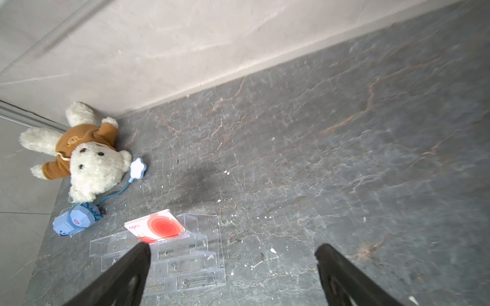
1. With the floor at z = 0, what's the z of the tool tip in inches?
The drop is 8.0 inches.
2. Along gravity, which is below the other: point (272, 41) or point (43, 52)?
Point (272, 41) is lower.
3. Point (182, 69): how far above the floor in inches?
It's 1.7 inches up.
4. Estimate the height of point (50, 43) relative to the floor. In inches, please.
It's 8.3 inches up.
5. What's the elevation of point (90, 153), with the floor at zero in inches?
Its height is 3.3 inches.
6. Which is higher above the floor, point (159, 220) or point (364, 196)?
It's point (159, 220).
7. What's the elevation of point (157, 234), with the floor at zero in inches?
Its height is 3.6 inches.
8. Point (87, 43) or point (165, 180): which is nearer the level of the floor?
It's point (165, 180).
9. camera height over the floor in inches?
It's 11.8 inches up.
